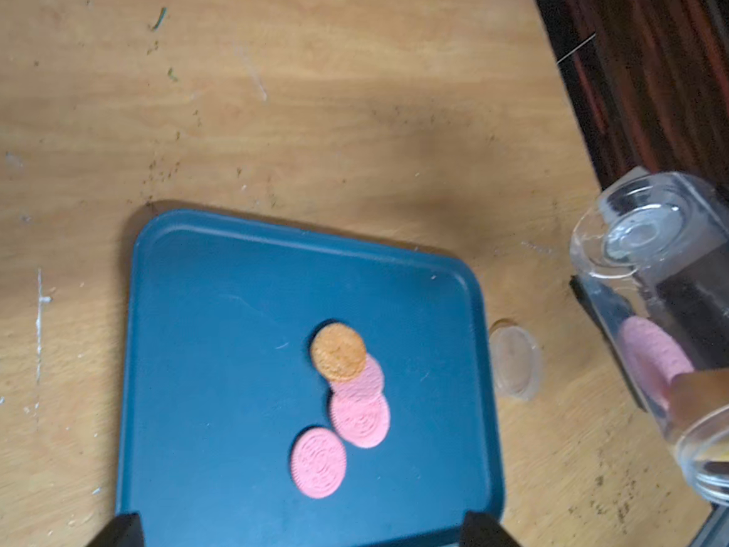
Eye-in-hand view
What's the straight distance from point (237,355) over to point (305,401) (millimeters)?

Roughly 59 mm

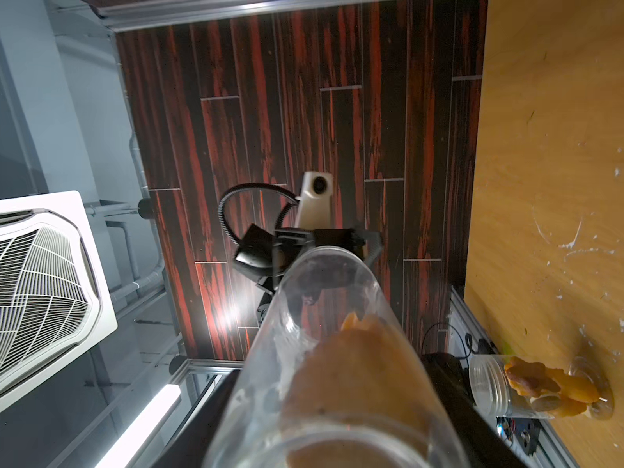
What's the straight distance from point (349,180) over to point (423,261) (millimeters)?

Roughly 314 mm

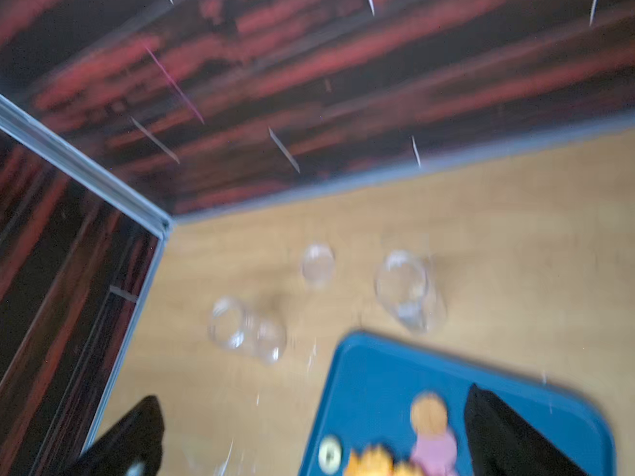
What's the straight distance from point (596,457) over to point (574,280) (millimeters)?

Roughly 173 mm

